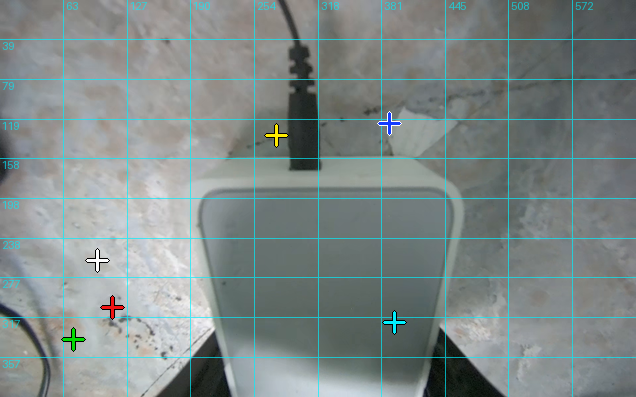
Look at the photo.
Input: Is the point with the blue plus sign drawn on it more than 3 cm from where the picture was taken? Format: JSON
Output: {"estimate": true}
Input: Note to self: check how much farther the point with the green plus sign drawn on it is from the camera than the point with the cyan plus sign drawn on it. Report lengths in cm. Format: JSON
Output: {"estimate_cm": 3.7}
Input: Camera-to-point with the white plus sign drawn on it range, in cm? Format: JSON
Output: {"estimate_cm": 8.6}
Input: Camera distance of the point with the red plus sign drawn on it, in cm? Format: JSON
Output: {"estimate_cm": 9.4}
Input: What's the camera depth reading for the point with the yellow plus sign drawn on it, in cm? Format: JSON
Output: {"estimate_cm": 7.1}
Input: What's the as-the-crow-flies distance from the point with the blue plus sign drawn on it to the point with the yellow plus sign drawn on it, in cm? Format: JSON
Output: {"estimate_cm": 3.6}
